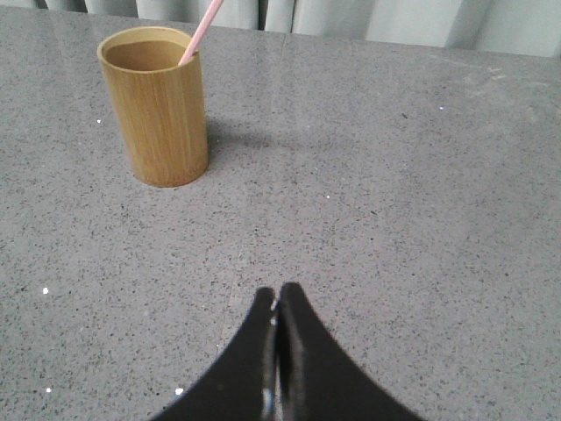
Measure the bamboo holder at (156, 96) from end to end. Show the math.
Actual size ≈ 14.7 cm
Edge pixels: (139, 27), (187, 182)
Apparent size = √((187 − 139)² + (182 − 27)²) = 162 px
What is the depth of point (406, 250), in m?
0.395
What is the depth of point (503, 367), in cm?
32.5
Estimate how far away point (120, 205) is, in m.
0.413
